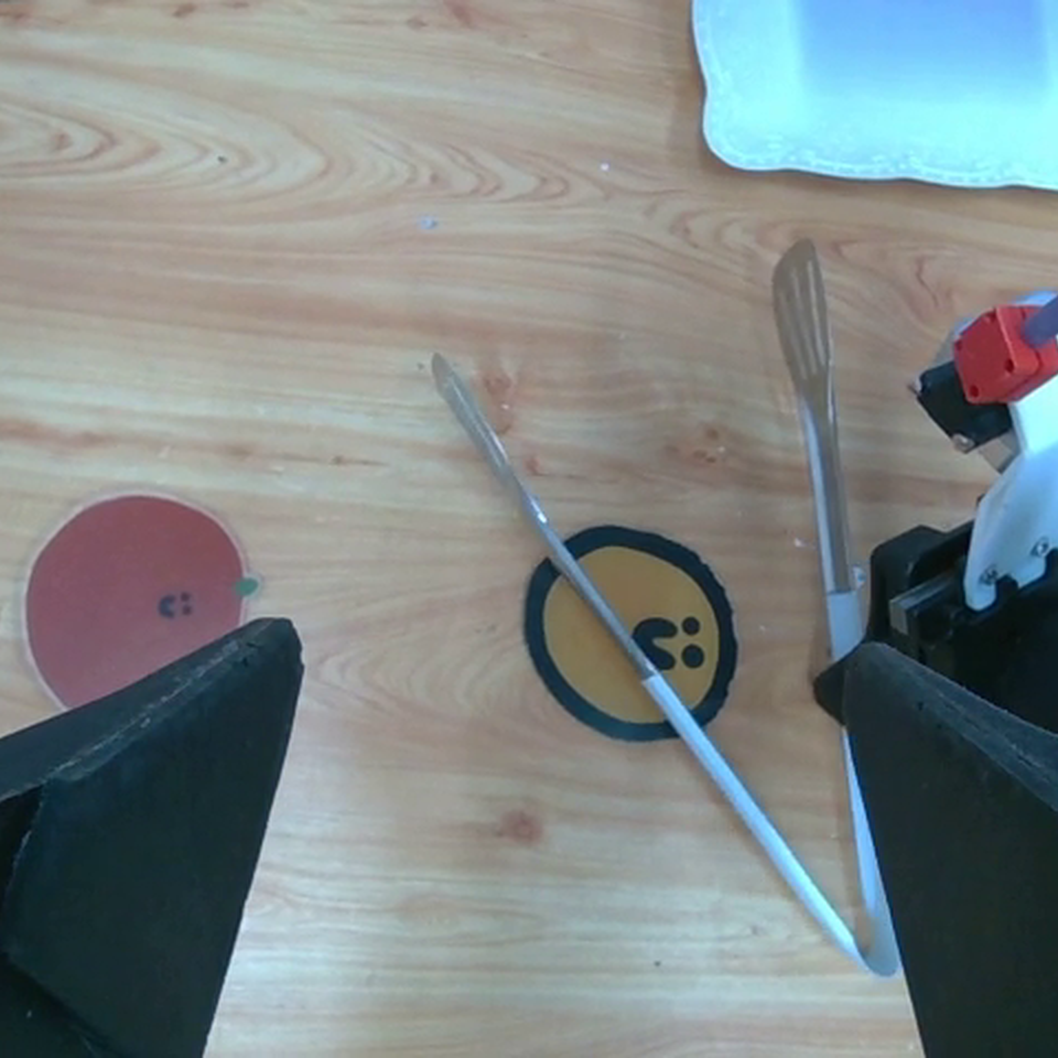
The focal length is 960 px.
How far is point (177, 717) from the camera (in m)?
0.104
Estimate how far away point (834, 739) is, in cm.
39.0
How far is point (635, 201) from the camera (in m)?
0.417
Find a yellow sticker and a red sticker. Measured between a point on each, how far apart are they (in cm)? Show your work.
Yellow sticker: at (585, 653), depth: about 37.9 cm
Red sticker: at (133, 598), depth: about 35.3 cm
Offset across the image: about 17.0 cm
Depth offset = 37.9 - 35.3 = 2.6 cm
Distance = sqrt(offset across the image^2 + depth offset^2) = sqrt(17.0^2 + 2.6^2) = 17.2 cm
